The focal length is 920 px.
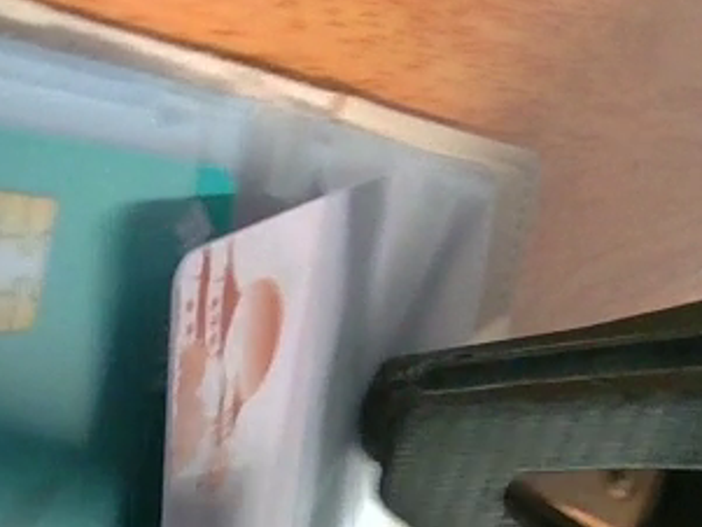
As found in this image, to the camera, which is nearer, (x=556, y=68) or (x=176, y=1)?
(x=176, y=1)

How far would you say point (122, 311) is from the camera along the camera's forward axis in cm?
8.9

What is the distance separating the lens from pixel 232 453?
0.330ft

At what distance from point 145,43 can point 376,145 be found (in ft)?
0.142

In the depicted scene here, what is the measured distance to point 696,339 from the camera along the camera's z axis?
13.6cm

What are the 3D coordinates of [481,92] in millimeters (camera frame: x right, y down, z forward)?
(19, -26, 144)

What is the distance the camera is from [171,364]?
89mm

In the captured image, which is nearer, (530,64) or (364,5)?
(364,5)

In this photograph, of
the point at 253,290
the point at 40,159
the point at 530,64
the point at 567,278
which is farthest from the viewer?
the point at 567,278

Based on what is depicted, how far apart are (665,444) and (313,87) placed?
0.197 feet

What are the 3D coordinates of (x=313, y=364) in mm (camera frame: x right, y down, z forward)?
(-5, 13, 114)

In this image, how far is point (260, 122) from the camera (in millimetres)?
102

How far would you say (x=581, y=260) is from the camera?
19.9 centimetres

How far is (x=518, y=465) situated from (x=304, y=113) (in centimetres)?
5.1

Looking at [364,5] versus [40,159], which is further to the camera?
[364,5]

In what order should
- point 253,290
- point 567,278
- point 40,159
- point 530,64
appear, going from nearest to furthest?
1. point 40,159
2. point 253,290
3. point 530,64
4. point 567,278

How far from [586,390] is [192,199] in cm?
5.5

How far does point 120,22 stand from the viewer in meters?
0.084

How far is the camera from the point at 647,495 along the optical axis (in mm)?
154

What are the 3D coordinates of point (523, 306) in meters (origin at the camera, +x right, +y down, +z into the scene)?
(0.032, 0.009, 0.180)

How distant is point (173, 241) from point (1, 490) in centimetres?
3.0

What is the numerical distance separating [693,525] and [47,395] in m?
0.109

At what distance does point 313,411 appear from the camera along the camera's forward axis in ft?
0.382
